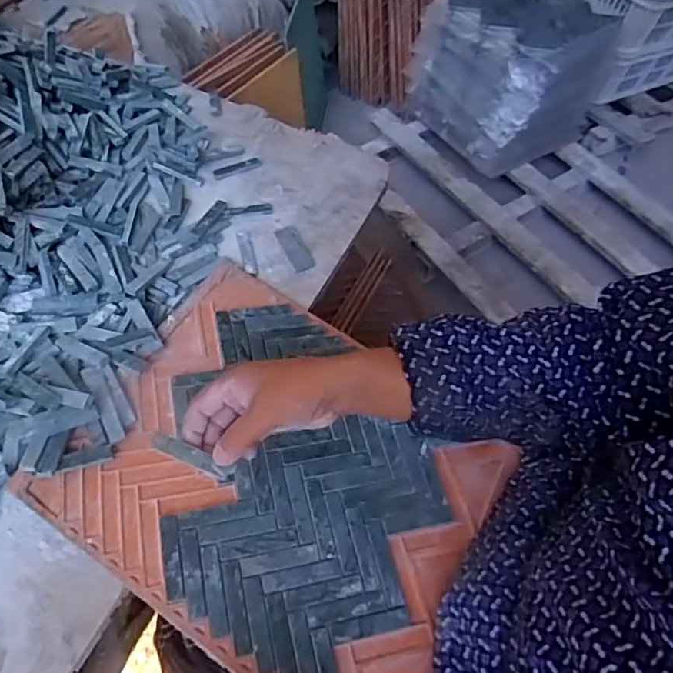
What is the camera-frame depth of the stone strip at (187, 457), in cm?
40.3
